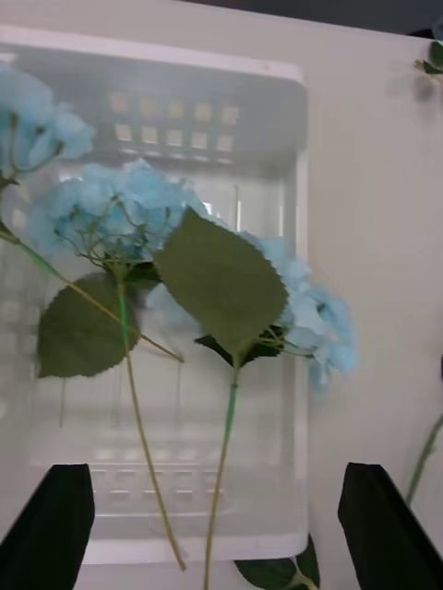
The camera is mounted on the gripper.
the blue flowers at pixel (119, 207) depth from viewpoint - 11 in.
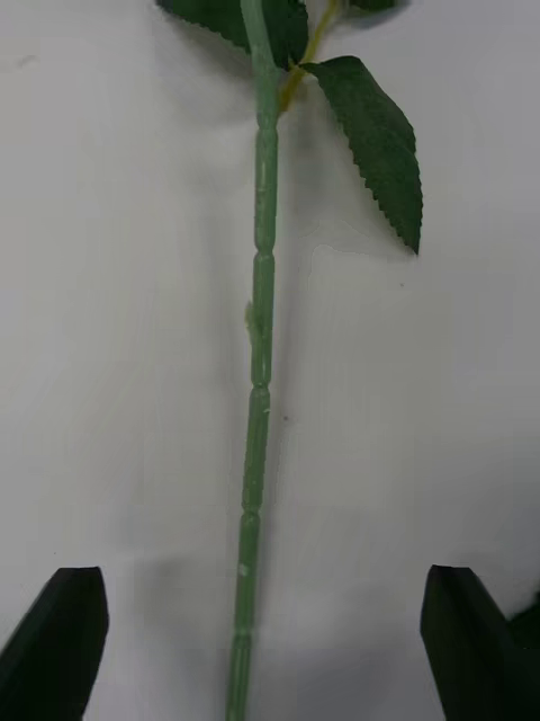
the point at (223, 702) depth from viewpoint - 5 in.
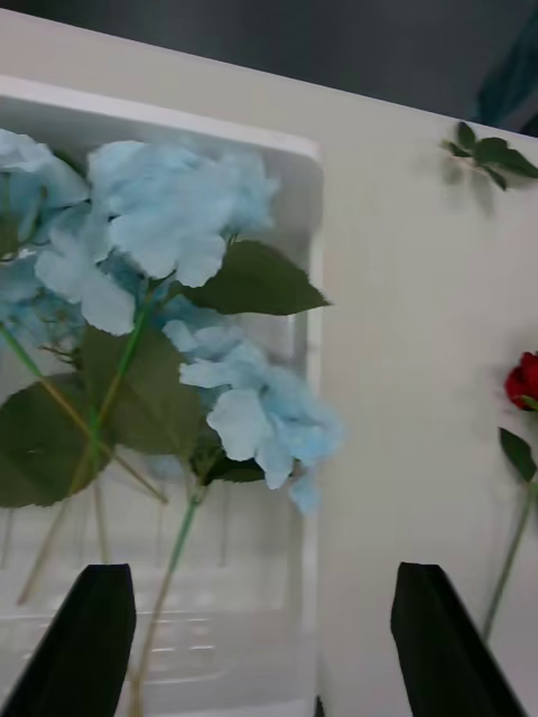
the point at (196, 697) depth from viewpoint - 9 in.
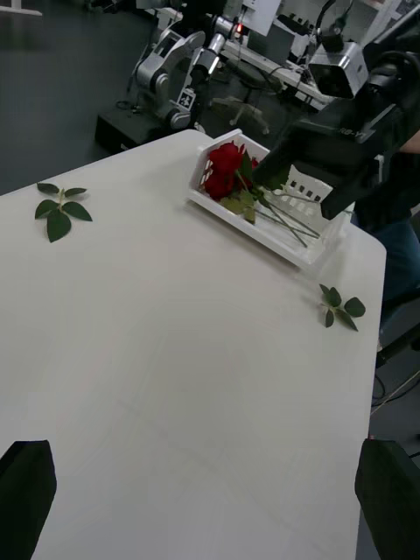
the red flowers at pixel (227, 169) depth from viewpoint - 31 in.
